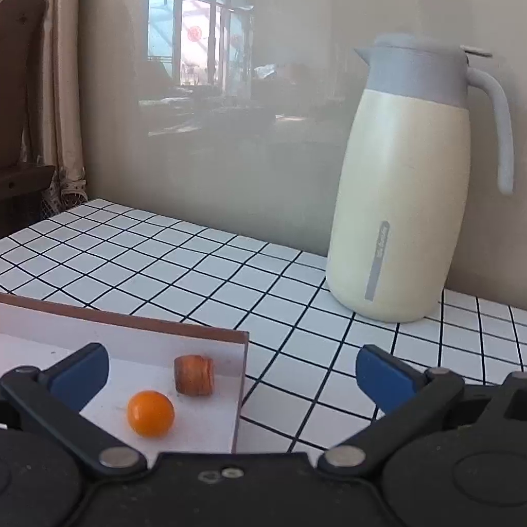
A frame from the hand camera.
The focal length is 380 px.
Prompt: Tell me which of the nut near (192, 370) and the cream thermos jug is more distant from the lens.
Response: the cream thermos jug

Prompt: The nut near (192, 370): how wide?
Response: 3 cm

